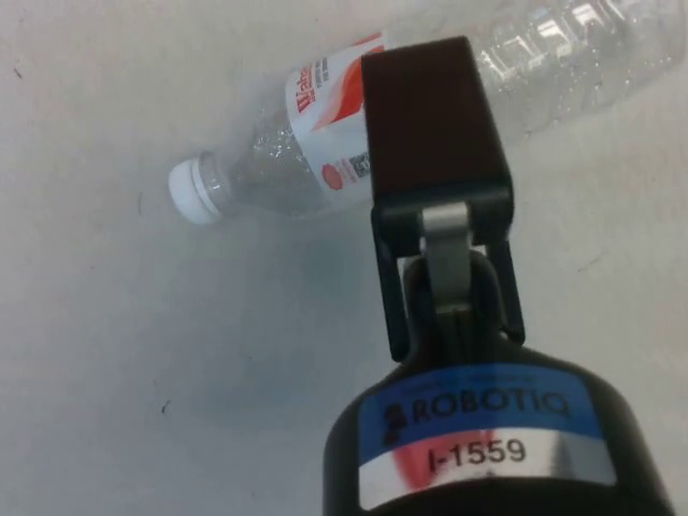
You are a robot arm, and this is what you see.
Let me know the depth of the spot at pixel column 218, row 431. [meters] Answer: 0.486m
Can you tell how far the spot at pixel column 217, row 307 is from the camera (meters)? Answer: 0.407m
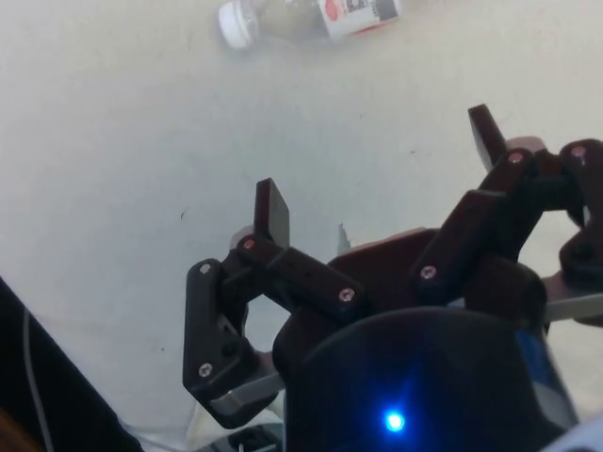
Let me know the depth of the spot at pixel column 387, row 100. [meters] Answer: 0.475m
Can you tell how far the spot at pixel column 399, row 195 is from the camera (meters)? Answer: 0.535m
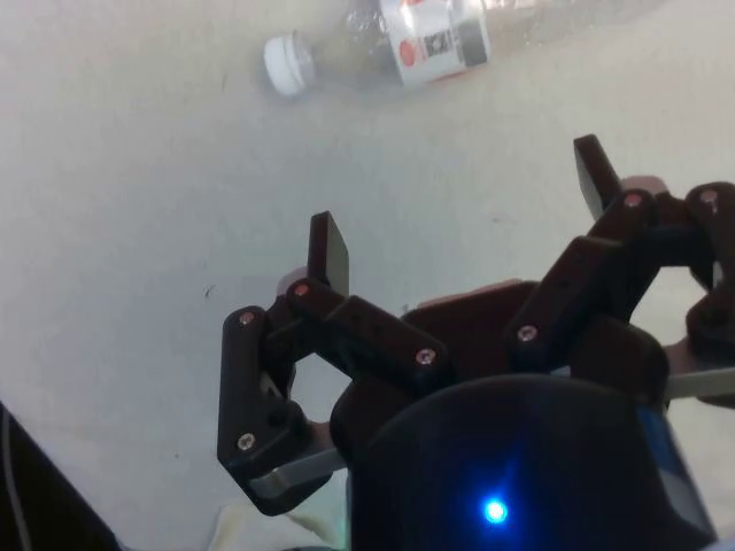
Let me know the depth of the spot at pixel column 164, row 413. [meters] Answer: 0.639m
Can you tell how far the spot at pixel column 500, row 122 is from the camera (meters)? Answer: 0.455m
